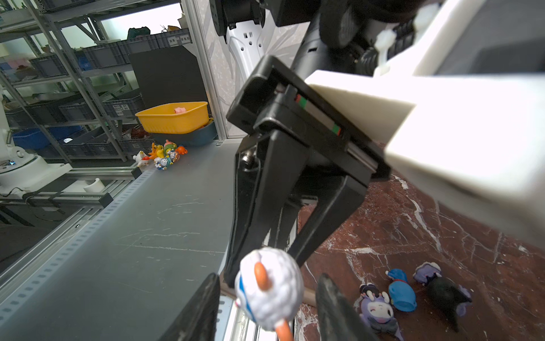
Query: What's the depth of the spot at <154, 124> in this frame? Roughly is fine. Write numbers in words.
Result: sixty-five centimetres
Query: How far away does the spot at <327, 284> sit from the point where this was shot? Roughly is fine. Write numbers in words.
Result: eight centimetres
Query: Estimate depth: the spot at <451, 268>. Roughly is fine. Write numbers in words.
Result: twenty-nine centimetres
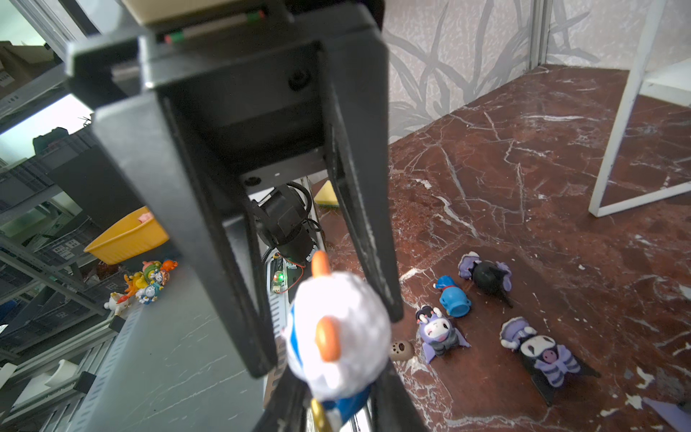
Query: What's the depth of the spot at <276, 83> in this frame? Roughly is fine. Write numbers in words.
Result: eight centimetres
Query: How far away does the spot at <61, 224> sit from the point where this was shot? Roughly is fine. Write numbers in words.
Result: two hundred eleven centimetres
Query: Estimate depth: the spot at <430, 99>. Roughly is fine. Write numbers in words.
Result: seventy centimetres
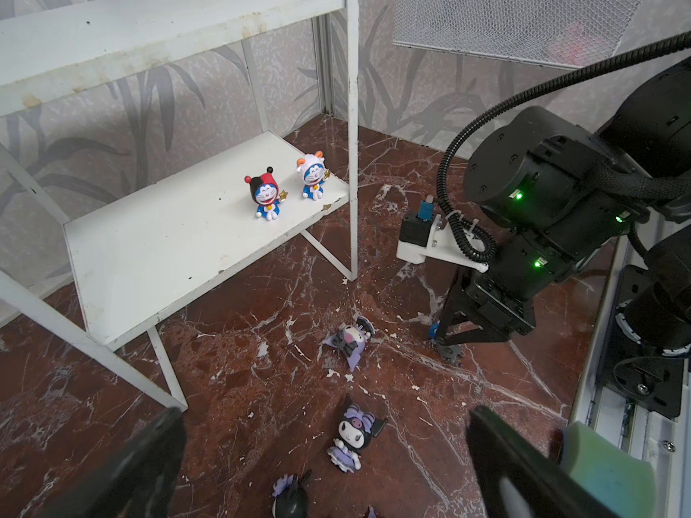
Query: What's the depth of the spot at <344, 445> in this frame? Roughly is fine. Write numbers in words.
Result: thirty-one centimetres
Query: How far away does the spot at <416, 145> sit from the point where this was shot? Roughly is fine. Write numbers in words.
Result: seventy centimetres
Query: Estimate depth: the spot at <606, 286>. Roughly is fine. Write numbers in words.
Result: forty-five centimetres
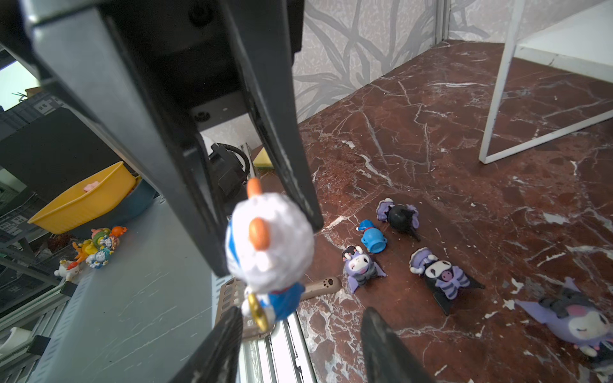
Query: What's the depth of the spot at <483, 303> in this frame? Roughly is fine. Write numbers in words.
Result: twenty-three centimetres
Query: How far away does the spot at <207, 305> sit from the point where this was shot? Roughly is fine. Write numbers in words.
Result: thirty-six centimetres
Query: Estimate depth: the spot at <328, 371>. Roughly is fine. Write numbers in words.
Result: twenty-five centimetres
